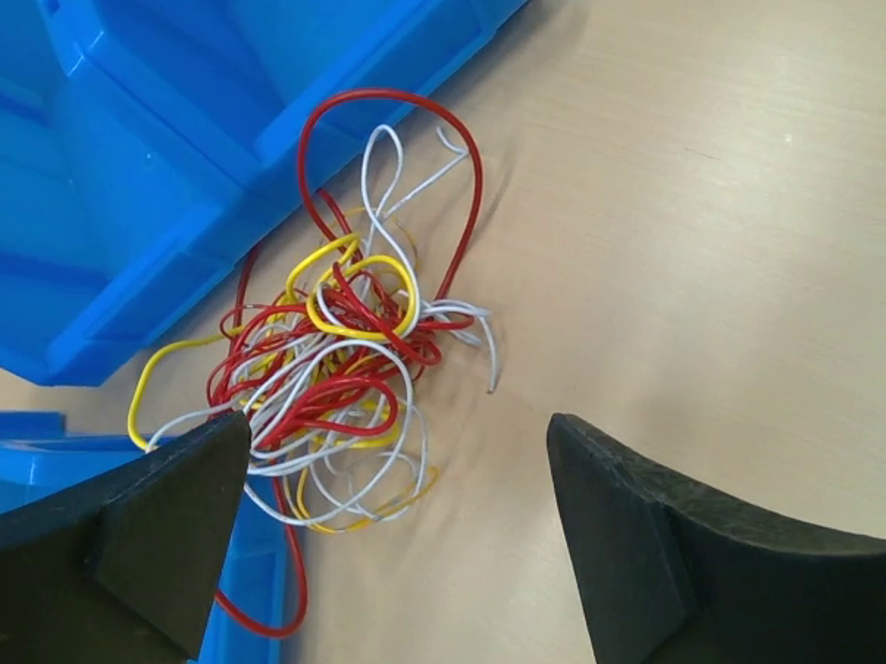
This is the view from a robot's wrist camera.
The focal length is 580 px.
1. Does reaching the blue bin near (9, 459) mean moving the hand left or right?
left
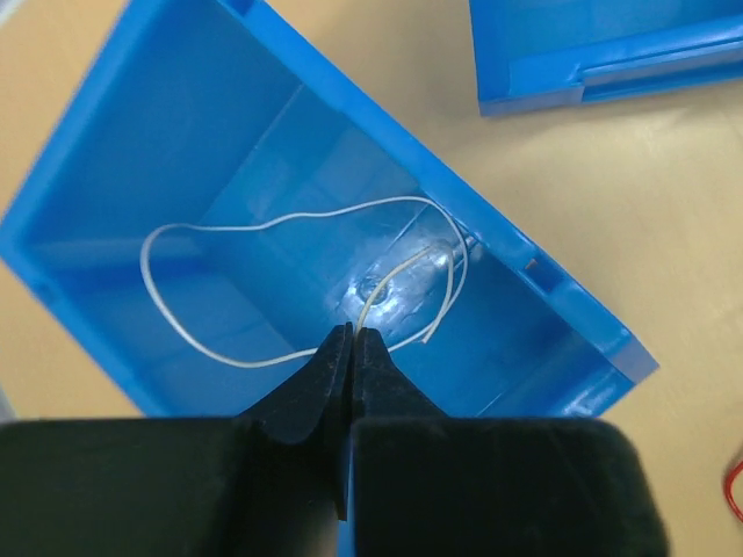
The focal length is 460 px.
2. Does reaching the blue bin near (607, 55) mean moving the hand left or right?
right
